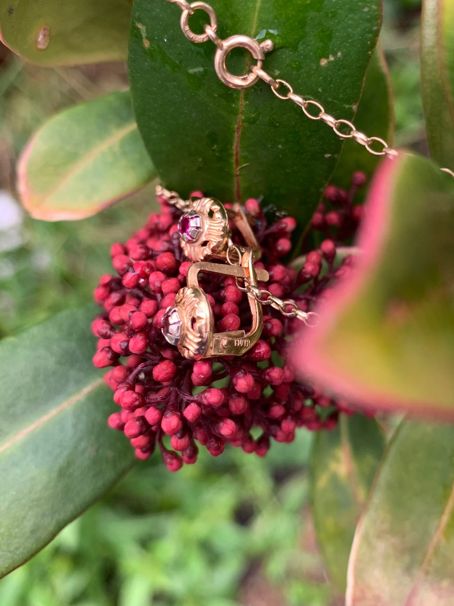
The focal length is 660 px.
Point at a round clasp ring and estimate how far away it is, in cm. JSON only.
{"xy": [223, 57], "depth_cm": 8.0}
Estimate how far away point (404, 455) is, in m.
0.101
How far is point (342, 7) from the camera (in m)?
0.078
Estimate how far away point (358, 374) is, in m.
0.052
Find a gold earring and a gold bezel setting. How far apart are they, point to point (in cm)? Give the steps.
Gold earring: at (199, 314), depth ≈ 7.8 cm
Gold bezel setting: at (189, 322), depth ≈ 7.8 cm
Gap in the image plane ≈ 0.2 cm
Depth gap = 7.8 − 7.8 = 0.0 cm
Straight-line distance = √(gap in the image plane² + depth gap²) = √(0.2² + 0.0²) = 0.2 cm
